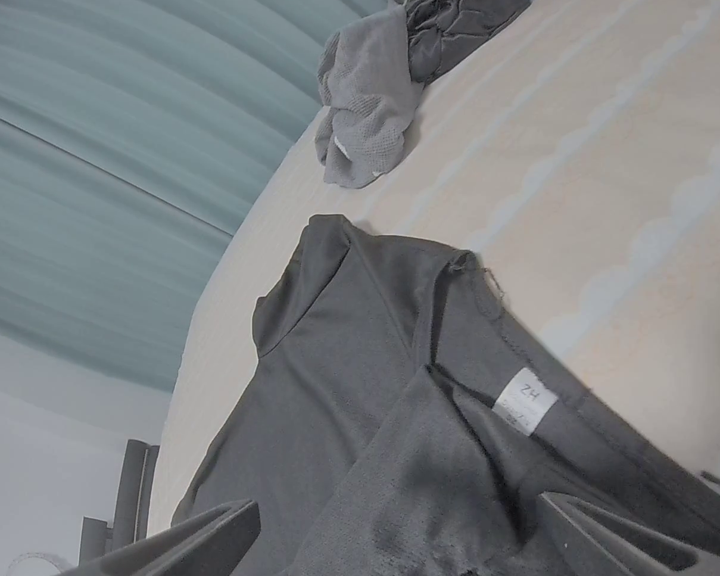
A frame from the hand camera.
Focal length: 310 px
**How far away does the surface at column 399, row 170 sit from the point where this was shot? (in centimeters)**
29.7 centimeters or so.

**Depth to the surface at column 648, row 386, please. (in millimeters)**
73 millimeters.

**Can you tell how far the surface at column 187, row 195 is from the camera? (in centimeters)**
Its depth is about 150.0 centimeters.

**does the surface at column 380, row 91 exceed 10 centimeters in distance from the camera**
yep

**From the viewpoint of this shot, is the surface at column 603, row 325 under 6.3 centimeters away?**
nope

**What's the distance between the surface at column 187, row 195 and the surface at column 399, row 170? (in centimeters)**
Around 156.1 centimeters.

